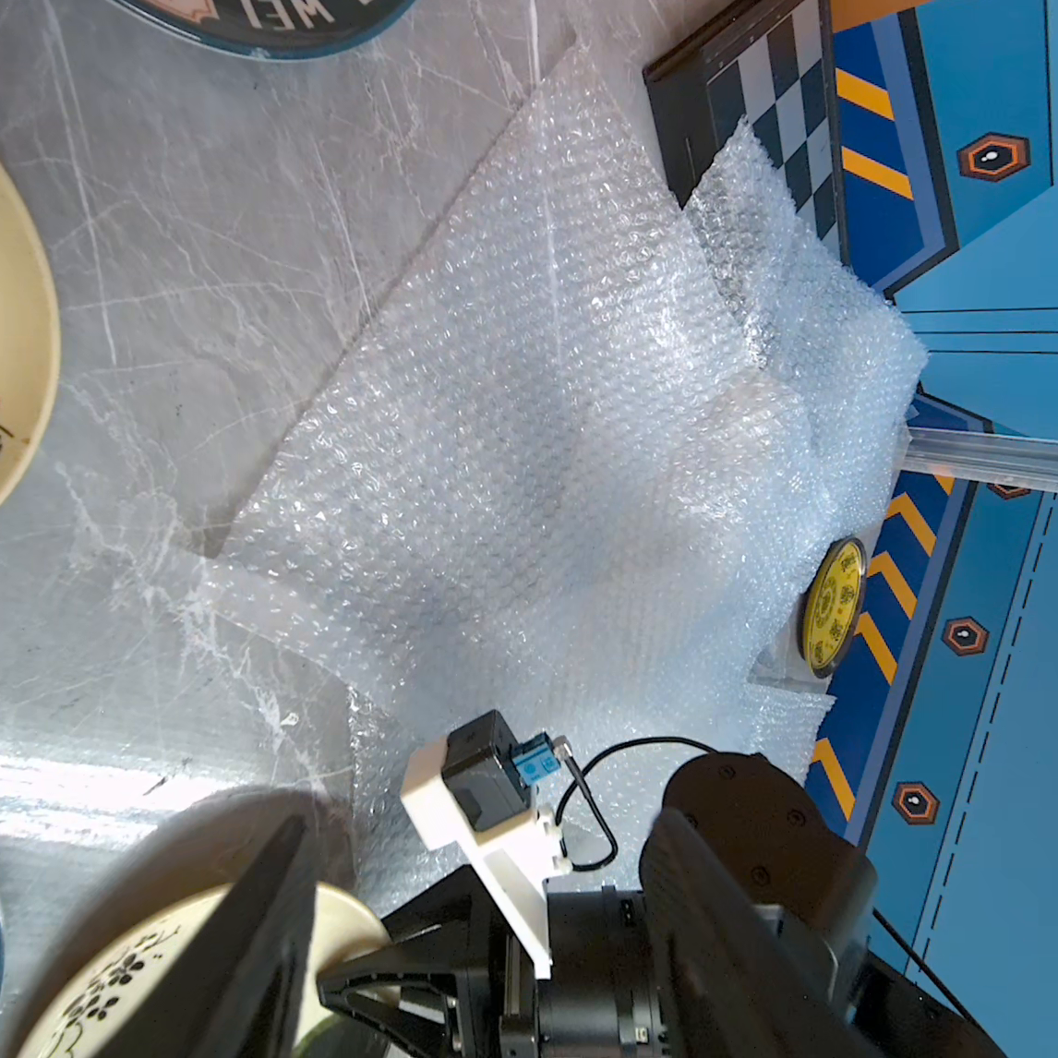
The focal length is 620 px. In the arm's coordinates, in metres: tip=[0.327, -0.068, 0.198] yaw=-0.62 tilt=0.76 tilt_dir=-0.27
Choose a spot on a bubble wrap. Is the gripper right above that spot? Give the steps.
Bubble wrap: at (546, 508)
Where the gripper would land: (154, 555)
Error right in the image ≈ 0.207 m
Error up in the image ≈ -0.018 m (measured in the arm's xy plane; from this camera angle, the point appears above the landing spot)
Image right, in the arm's axes = (cos(yaw), sin(yaw)) = (cos(-0.62), sin(-0.62)) = (0.814, -0.581)
Image up, in the arm's axes = (-sin(yaw), cos(yaw)) = (0.581, 0.814)
Move = error right · image right + error up · image up = 0.207 · (0.814, -0.581) + (-0.018) · (0.581, 0.814) = (0.158, -0.135) m
Target = tip + move = (0.327, -0.068) + (0.158, -0.135) = (0.485, -0.203) m
Distance to move = √(0.158² + (-0.135)²) = 0.208 m
Lined up (within 0.02 m)? 0.208 ≥ 0.02, so no
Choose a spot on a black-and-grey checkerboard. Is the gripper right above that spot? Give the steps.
Black-and-grey checkerboard: at (755, 65)
Where the gripper would land: (154, 555)
Error right in the image ≈ 0.336 m
Error up in the image ≈ 0.218 m
Image right, in the arm's axes = (cos(yaw), sin(yaw)) = (cos(-0.62), sin(-0.62)) = (0.814, -0.581)
Image up, in the arm's axes = (-sin(yaw), cos(yaw)) = (0.581, 0.814)
Move = error right · image right + error up · image up = 0.336 · (0.814, -0.581) + 0.218 · (0.581, 0.814) = (0.400, -0.018) m
Target = tip + move = (0.327, -0.068) + (0.400, -0.018) = (0.727, -0.086) m
Distance to move = √(0.400² + (-0.018)²) = 0.400 m
Lined up (within 0.02 m)? 0.400 ≥ 0.02, so no
